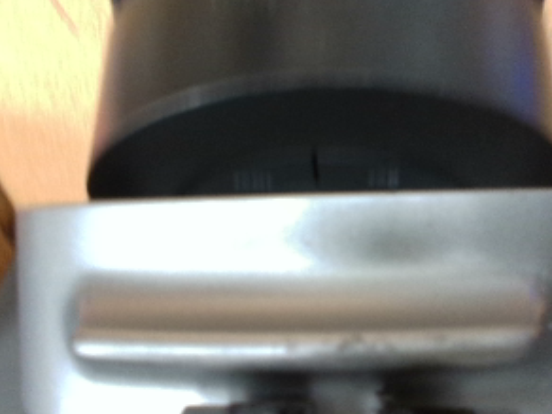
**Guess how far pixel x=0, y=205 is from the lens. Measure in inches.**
23.7 in.

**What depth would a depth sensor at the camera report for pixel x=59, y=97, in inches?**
20.6 in.

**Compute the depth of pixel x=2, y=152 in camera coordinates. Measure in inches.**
22.6 in.

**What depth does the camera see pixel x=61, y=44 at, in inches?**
19.2 in.

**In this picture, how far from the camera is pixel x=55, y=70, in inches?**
19.9 in.

